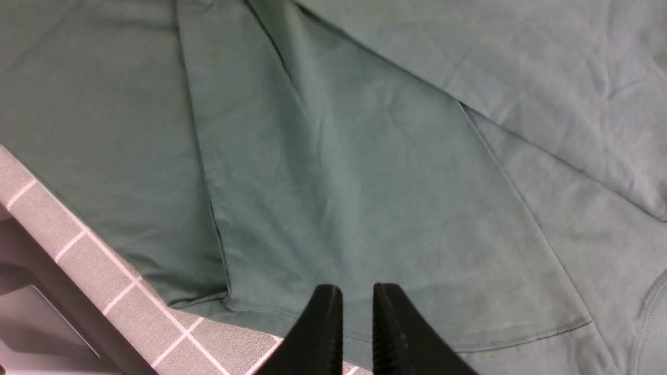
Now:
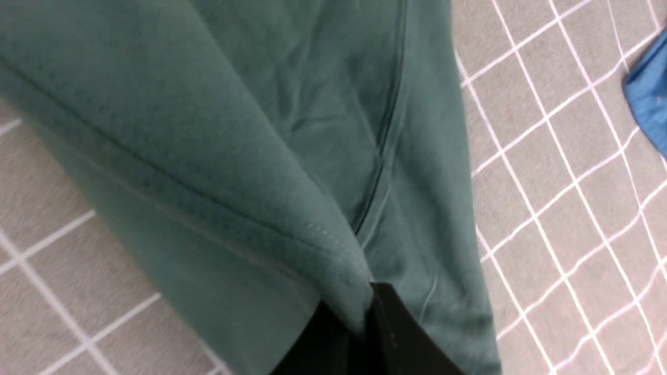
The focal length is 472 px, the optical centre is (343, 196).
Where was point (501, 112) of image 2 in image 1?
out of view
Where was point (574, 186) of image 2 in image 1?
out of view
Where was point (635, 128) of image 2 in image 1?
out of view
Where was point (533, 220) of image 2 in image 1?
out of view
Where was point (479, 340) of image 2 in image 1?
out of view
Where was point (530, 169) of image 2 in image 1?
out of view
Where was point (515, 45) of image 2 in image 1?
out of view
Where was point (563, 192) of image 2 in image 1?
out of view
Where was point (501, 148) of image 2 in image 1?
out of view
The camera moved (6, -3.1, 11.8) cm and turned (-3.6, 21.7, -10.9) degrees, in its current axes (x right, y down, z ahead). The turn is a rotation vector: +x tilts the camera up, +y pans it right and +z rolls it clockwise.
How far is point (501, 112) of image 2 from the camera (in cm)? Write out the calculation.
Match in image 1: out of view, so can't triangulate
Estimated depth ≈ 29.5 cm
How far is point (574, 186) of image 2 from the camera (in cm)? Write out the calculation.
Match in image 1: out of view, so can't triangulate
Estimated depth ≈ 32.3 cm
